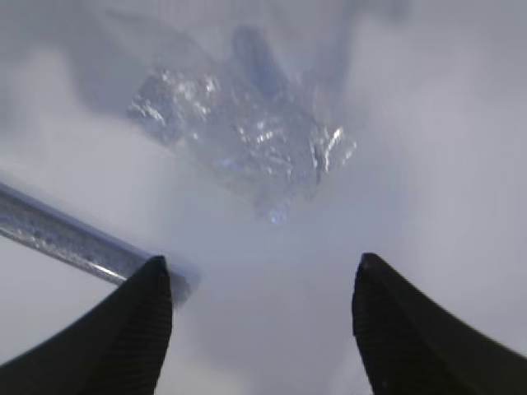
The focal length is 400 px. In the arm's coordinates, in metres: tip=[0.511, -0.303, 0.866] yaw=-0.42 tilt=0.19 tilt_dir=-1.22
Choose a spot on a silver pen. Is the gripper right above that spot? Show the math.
Silver pen: at (78, 239)
Where the gripper would land: (236, 155)
Gap right in the image ≈ -0.072 m
Gap up in the image ≈ -0.031 m
Image right, in the arm's axes = (cos(yaw), sin(yaw)) = (cos(-0.42), sin(-0.42)) = (0.913, -0.408)
Image up, in the arm's axes = (-sin(yaw), cos(yaw)) = (0.408, 0.913)
Move = gap right × image right + gap up × image up = -0.072 × (0.913, -0.408) + (-0.031) × (0.408, 0.913) = (-0.078, 0.001) m
New position = tip + move = (0.511, -0.303) + (-0.078, 0.001) = (0.433, -0.302) m
Length of the move = √((-0.078)² + 0.001²) = 0.078 m
Lined up (within 0.02 m)? 0.078 ≥ 0.02, so no
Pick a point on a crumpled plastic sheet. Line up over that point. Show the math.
Crumpled plastic sheet: at (247, 136)
Where the gripper would land: (236, 155)
Gap right in the image ≈ 0.006 m
Gap up in the image ≈ 0.009 m
Image right, in the arm's axes = (cos(yaw), sin(yaw)) = (cos(-0.42), sin(-0.42)) = (0.913, -0.408)
Image up, in the arm's axes = (-sin(yaw), cos(yaw)) = (0.408, 0.913)
Move = gap right × image right + gap up × image up = 0.006 × (0.913, -0.408) + 0.009 × (0.408, 0.913) = (0.009, 0.006) m
New position = tip + move = (0.511, -0.303) + (0.009, 0.006) = (0.520, -0.297) m
Length of the move = √(0.009² + 0.006²) = 0.011 m
Lined up before moving (within 0.02 m)? 0.011 < 0.02, so yes
